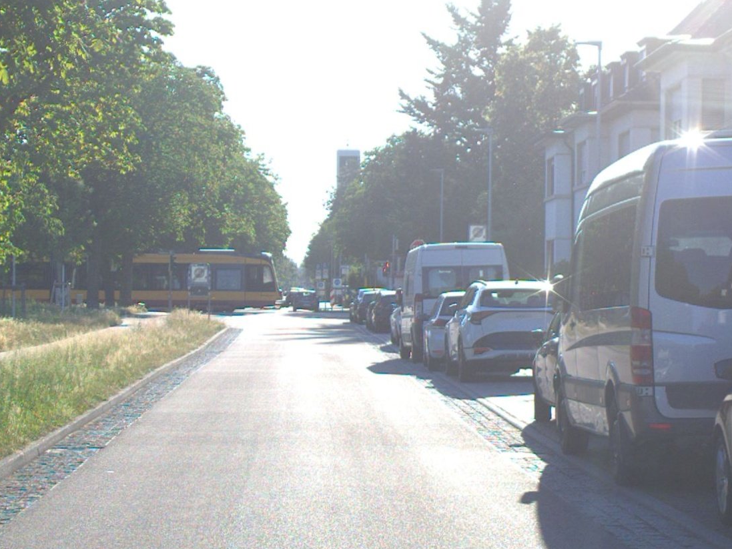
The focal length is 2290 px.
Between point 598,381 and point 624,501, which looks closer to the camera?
point 624,501

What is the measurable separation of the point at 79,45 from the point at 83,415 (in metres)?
7.04

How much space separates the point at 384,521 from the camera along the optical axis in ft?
47.3

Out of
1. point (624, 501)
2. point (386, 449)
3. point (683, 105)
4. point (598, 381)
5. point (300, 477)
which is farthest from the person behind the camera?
point (683, 105)

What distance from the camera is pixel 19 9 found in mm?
28672

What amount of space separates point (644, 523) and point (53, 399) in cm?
1132

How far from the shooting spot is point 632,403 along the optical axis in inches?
716

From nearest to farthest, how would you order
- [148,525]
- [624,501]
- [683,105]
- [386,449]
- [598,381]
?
[148,525] → [624,501] → [598,381] → [386,449] → [683,105]

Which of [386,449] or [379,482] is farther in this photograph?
[386,449]

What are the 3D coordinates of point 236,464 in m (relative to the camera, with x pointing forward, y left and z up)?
(19.44, 1.10, -1.61)

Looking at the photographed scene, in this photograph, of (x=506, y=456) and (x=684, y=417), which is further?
(x=506, y=456)

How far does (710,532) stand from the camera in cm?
1446

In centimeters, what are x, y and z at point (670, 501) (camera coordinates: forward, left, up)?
(1645, -219, -162)

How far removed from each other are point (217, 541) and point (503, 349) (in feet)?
77.5

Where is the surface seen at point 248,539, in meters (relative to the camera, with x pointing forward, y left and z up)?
(13.26, 0.68, -1.53)

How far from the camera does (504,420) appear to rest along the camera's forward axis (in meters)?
27.2

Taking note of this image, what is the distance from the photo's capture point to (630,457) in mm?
20899

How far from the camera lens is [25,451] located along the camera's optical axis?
19.5 meters

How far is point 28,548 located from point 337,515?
2635 mm

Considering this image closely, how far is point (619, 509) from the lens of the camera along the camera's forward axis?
16.2m

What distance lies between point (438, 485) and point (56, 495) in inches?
116

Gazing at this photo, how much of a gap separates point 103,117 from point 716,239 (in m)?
35.3

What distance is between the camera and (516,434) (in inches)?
967
